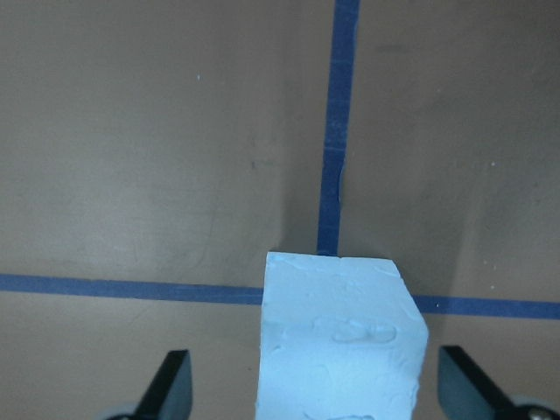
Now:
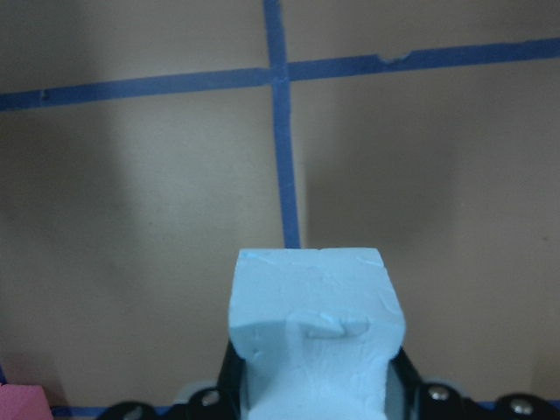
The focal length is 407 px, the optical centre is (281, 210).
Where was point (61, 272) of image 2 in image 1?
out of view
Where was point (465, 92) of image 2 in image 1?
[42, 315]
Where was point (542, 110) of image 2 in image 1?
[122, 341]
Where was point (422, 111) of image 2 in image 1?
[4, 326]
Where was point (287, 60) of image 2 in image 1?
out of view
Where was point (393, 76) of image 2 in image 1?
out of view
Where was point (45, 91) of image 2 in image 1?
out of view
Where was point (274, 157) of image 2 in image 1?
out of view
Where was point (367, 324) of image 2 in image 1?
moved
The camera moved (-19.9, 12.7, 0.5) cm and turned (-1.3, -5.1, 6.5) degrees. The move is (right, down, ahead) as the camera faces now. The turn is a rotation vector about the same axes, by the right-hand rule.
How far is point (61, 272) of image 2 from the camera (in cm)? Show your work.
Match in image 1: out of view, so can't triangulate
Estimated depth ≈ 27.9 cm
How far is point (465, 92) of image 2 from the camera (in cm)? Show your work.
Match in image 1: (42, 315)
Lens distortion: small
Corrected for the turn = (42, 315) rotated by (1.3, 5.1, -6.5) degrees = (102, 324)
Parallax in x = 102 - 465 = -363 px
Pixels from centre = 102 - 281 = -179 px
Depth = (focal length × move right - pixels from centre × move ahead) / parallax = (407 × (-19.9) - (-179) × 0.5) / (-363) = (-8099.3 - (-89.5)) / (-363) = -8009.8 / (-363) = 22.1 cm
